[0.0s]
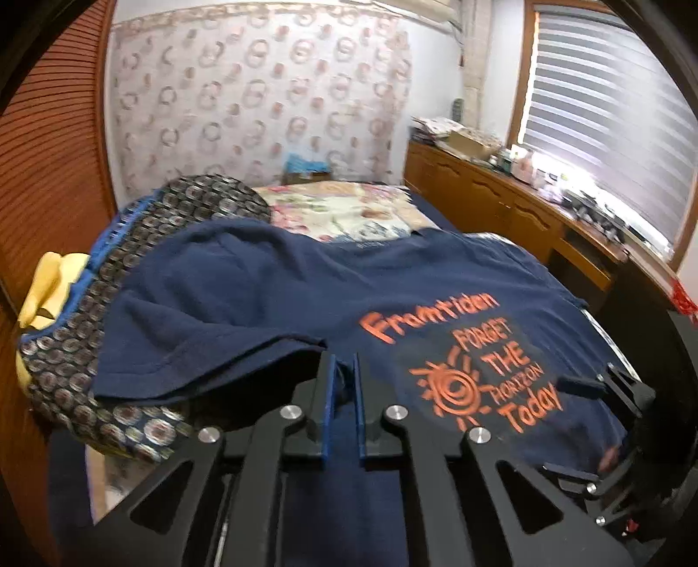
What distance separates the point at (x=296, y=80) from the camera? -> approx. 4.8 feet
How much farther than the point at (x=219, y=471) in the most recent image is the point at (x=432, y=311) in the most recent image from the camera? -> approx. 0.8 feet
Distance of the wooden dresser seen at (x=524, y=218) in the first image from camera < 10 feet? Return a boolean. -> true
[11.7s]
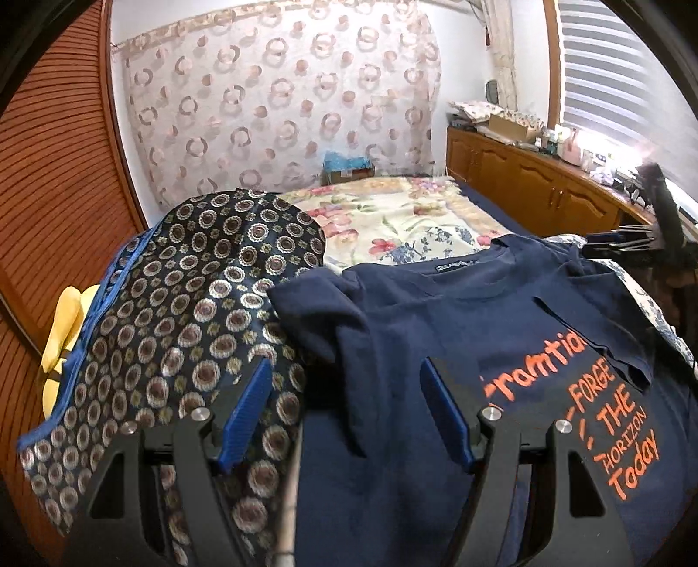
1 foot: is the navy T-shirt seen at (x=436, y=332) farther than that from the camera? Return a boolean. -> false
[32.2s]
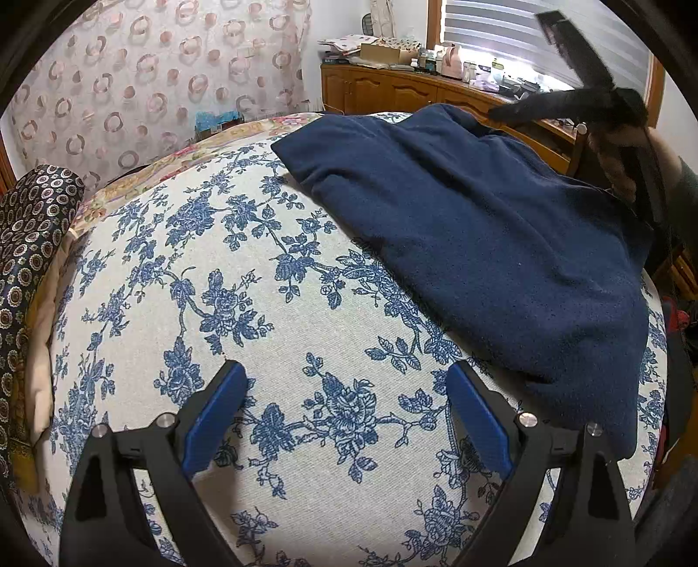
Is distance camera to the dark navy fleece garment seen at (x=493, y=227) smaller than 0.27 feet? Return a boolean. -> false
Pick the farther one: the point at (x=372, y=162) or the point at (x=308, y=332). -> the point at (x=372, y=162)
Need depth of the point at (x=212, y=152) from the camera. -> approx. 3.1 feet
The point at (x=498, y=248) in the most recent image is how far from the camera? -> approx. 0.5 feet
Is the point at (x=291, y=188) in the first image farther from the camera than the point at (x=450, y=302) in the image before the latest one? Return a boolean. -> true
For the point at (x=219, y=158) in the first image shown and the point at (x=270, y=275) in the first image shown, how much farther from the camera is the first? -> approx. 4.4 feet
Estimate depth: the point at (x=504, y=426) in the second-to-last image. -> approx. 0.2 feet
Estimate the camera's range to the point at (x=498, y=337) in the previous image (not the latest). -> approx. 0.7 feet
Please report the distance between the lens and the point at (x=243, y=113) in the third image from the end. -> approx. 4.9 feet
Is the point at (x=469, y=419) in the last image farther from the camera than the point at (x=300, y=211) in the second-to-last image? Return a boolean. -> false
